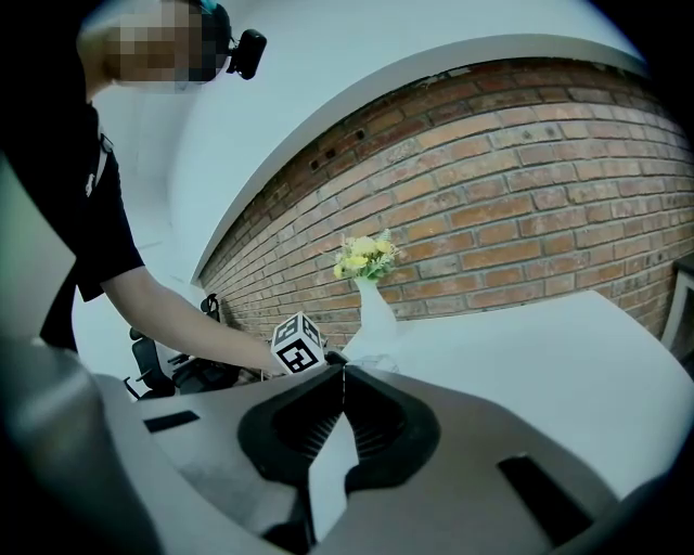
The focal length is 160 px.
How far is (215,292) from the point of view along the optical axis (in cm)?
144.5

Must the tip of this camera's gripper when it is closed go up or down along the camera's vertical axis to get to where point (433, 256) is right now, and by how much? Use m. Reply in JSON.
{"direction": "up", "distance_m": 0.119}

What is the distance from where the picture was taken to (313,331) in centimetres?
28.5

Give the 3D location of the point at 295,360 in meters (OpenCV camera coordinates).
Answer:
(-0.083, 0.126, 0.236)

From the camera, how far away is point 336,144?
0.448m

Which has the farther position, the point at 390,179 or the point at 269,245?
the point at 269,245

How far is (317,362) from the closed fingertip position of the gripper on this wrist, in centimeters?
15.9

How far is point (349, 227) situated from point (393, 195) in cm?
17.1

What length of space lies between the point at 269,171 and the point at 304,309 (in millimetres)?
609

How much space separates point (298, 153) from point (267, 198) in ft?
0.865

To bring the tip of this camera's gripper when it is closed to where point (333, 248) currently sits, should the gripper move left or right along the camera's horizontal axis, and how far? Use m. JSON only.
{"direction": "left", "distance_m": 0.047}

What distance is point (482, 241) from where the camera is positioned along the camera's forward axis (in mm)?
349

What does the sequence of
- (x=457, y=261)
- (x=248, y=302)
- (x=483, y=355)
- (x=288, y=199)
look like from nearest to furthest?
(x=483, y=355) < (x=457, y=261) < (x=288, y=199) < (x=248, y=302)

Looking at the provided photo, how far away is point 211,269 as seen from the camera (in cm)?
131.0

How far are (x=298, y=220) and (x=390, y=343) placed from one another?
555 mm

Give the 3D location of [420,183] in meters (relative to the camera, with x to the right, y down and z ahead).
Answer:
(0.192, -0.259, 0.383)

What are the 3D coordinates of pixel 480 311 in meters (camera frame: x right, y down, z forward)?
(0.382, 0.091, 0.394)

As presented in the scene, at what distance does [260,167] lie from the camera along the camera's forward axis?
18.31 inches

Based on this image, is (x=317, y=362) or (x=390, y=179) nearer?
(x=317, y=362)

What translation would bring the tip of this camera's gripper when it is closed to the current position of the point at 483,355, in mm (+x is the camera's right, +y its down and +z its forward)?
(286, 103, 159)

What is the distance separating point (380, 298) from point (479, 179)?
1.340 ft

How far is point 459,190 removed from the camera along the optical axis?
0.340m

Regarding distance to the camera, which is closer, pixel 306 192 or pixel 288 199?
pixel 306 192

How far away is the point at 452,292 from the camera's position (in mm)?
425

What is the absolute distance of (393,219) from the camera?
0.451 meters

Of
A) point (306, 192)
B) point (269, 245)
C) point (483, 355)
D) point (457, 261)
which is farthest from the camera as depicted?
point (269, 245)

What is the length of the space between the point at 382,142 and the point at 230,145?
65.1 centimetres
